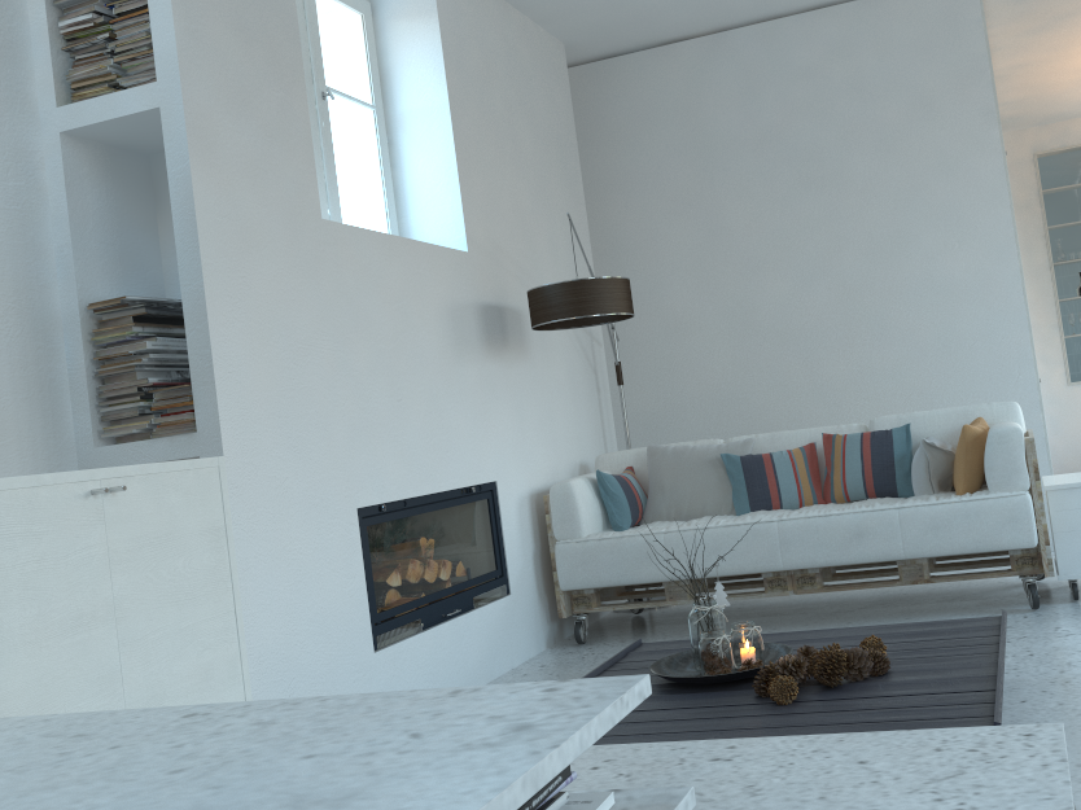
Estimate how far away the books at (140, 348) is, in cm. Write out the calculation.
Endpoints: (95, 349), (186, 343)
Real size ≈ 28.9 cm
Size in the image = √((186 − 95)² + (349 − 343)²) = 91 px
Focal length ≈ 1150 px
Depth = focal length × real size / size in the image = 1150 × 28.9 / 91 = 365.2 cm
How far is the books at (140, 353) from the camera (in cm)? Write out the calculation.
Endpoints: (95, 355), (187, 353)
Real size ≈ 29.3 cm
Size in the image = √((187 − 95)² + (355 − 353)²) = 92 px
Depth = focal length × real size / size in the image = 1150 × 29.3 / 92 = 366.2 cm
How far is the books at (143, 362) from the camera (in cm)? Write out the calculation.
Endpoints: (101, 366), (189, 364)
Real size ≈ 27.8 cm
Size in the image = √((189 − 101)² + (366 − 364)²) = 88 px
Depth = focal length × real size / size in the image = 1150 × 27.8 / 88 = 363.3 cm
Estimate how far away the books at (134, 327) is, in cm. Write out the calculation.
Endpoints: (95, 329), (184, 329)
Real size ≈ 28.3 cm
Size in the image = 184 − 95 = 89 px
Depth = focal length × real size / size in the image = 1150 × 28.3 / 89 = 365.7 cm
